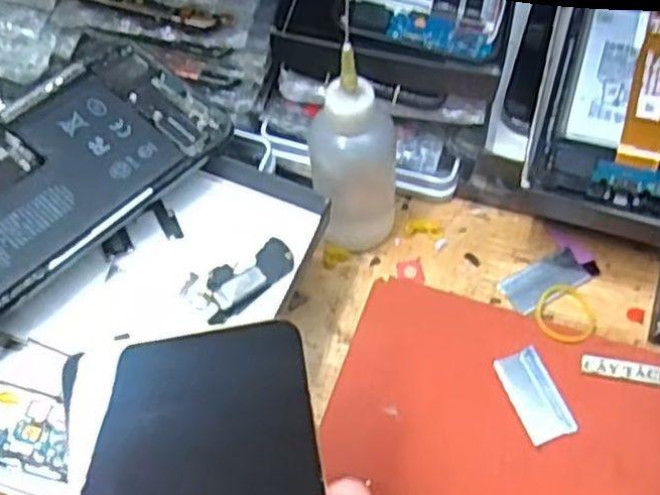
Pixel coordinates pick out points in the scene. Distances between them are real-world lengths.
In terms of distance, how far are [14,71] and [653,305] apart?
302 millimetres

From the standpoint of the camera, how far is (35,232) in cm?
28.9

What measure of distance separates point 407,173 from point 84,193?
0.146 m

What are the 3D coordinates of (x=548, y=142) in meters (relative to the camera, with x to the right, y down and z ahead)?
(0.092, -0.044, 0.324)

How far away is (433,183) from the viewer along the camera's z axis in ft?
1.182

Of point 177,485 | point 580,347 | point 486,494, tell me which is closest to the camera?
point 177,485

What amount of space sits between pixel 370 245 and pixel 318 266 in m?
0.026

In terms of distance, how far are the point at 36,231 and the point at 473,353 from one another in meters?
0.183

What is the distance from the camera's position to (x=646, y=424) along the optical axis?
0.990ft

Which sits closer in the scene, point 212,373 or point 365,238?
point 212,373

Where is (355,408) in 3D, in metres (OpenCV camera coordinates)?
(0.010, 0.066, 0.309)

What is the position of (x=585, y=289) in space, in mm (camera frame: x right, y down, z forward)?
(115, 19, 341)

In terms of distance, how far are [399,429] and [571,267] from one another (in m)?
0.112

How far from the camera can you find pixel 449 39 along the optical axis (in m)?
0.336

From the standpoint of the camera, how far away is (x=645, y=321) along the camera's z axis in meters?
0.332

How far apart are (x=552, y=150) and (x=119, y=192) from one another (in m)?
0.179

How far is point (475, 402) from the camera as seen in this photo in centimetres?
31.1

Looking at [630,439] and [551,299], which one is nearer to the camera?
[630,439]

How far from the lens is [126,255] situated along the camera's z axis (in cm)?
31.1

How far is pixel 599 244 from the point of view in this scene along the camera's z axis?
354mm

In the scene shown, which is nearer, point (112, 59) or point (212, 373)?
point (212, 373)

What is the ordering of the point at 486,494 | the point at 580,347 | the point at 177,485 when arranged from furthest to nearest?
1. the point at 580,347
2. the point at 486,494
3. the point at 177,485

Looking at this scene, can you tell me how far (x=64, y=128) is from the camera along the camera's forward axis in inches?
12.40
